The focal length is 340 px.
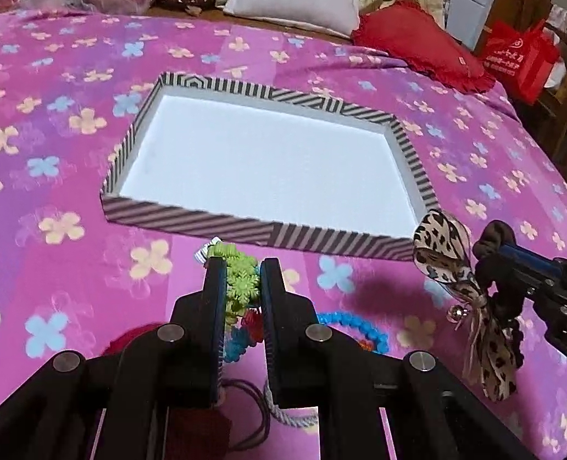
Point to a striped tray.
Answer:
(245, 223)

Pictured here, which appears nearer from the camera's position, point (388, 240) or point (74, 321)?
point (74, 321)

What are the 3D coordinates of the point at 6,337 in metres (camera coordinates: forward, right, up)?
(0.182, -0.202, -0.090)

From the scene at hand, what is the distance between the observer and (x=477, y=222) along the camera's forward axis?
406 mm

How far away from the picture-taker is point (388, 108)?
54.6 cm

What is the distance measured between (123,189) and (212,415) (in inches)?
8.61

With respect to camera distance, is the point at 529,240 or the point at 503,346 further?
the point at 529,240

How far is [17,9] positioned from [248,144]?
772 millimetres

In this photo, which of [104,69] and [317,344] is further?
[104,69]

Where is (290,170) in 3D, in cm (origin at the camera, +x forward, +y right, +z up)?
(37.2, 0.8, 6.5)

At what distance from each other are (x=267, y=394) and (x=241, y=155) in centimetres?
25.2

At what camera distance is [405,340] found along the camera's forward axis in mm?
275

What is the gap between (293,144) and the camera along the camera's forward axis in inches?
15.89

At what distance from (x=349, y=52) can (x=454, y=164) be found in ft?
1.180

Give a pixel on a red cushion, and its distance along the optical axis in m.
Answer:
(421, 44), 0.754 m

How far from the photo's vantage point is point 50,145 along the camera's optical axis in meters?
0.308

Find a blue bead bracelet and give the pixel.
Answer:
[355,324]

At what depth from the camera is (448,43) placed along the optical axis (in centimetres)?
75.8

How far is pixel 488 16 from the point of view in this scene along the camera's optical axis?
1066 millimetres

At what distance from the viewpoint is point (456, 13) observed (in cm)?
107.0

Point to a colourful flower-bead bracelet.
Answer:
[240,289]
